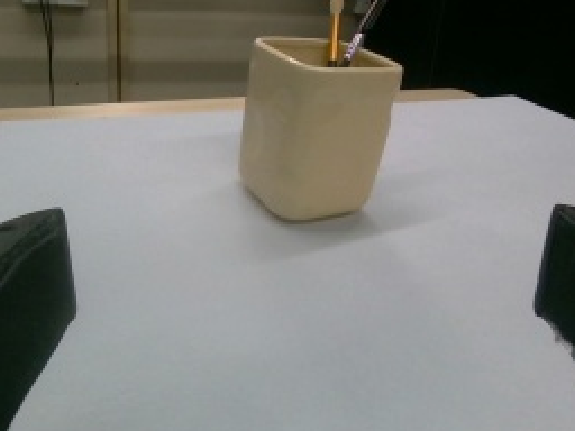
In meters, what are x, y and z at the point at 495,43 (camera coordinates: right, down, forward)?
(0.573, -0.477, 1.359)

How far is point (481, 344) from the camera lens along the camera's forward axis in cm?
26.6

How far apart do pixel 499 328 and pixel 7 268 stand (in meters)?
0.27

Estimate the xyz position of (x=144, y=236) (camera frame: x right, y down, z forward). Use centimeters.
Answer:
(-8.9, 1.3, 29.8)

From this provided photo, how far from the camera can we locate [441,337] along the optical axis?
265 mm

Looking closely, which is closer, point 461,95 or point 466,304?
point 466,304

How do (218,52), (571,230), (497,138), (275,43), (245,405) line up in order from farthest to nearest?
(218,52), (497,138), (275,43), (245,405), (571,230)

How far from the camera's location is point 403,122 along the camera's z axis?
56.2 cm

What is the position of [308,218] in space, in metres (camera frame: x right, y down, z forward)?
(0.014, 0.002, 0.336)

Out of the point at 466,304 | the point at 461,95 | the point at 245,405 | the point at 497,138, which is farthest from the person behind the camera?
the point at 461,95

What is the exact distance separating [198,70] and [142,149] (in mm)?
1313

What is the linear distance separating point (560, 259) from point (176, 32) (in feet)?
5.24

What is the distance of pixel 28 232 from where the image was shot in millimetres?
76

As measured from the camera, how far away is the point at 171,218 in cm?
32.1

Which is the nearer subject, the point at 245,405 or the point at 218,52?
the point at 245,405

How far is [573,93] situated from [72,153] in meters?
1.20

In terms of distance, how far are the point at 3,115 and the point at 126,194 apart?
0.24 m

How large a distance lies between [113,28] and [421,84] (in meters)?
0.99

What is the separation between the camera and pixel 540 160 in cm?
52.1

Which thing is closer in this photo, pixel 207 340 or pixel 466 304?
pixel 207 340

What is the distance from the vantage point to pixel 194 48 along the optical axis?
61.97 inches

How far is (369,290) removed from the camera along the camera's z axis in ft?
0.95

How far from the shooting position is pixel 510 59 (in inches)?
52.09
